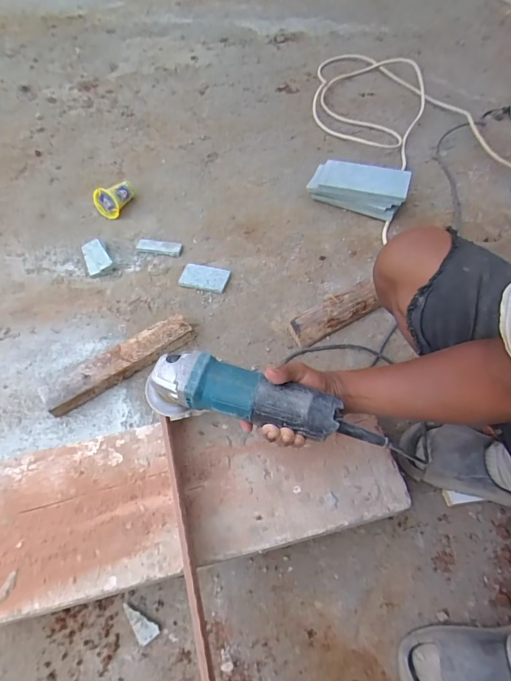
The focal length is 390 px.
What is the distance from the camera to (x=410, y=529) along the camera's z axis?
24.04 inches

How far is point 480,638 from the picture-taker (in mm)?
510

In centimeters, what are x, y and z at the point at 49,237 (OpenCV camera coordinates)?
(-49.4, -24.7, 94.5)

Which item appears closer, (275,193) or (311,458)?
(311,458)

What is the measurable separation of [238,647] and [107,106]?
1.417m

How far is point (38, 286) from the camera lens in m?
0.866

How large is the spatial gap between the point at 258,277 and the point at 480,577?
64.4 cm

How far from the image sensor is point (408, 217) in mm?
918

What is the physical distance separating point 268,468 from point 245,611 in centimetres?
20.8

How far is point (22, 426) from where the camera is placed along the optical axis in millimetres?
695

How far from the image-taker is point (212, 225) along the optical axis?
926 millimetres

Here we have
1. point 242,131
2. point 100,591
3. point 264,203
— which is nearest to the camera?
point 100,591

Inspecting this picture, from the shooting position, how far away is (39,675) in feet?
1.722

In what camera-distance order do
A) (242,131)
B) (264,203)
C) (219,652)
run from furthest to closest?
(242,131), (264,203), (219,652)

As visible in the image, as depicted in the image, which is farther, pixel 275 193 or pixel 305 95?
pixel 305 95

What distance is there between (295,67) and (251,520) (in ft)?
4.205

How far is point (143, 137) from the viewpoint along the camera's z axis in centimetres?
112.8

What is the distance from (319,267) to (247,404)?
1.567 ft

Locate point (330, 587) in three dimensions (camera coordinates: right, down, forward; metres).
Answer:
(0.108, 0.358, 0.571)

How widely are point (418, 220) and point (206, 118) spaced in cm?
67.3

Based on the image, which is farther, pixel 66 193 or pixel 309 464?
pixel 66 193

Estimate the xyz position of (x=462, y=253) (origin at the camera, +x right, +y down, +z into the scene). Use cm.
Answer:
(24.5, -10.3, 46.7)

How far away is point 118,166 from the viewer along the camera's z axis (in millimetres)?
1067
